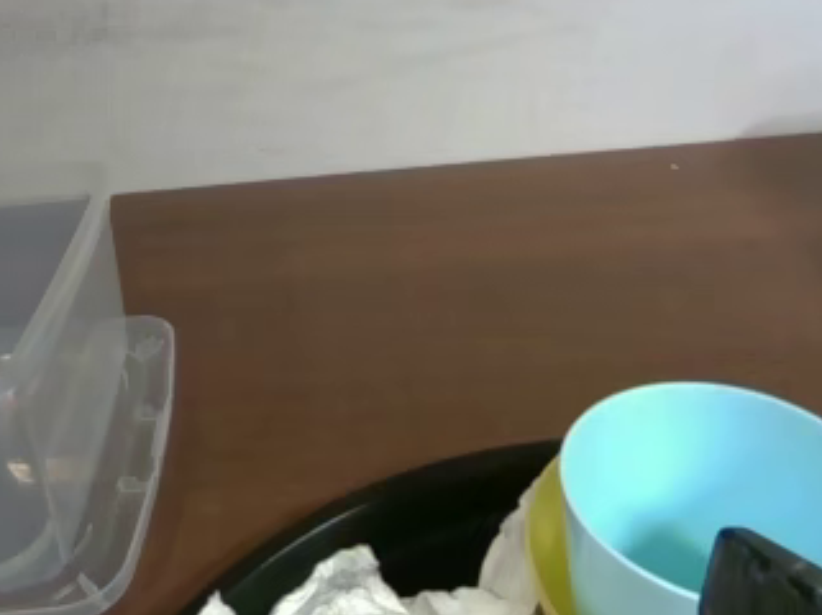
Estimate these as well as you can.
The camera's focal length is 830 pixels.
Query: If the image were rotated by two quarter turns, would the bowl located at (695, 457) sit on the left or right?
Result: left
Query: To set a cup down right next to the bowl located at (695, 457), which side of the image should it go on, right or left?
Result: right
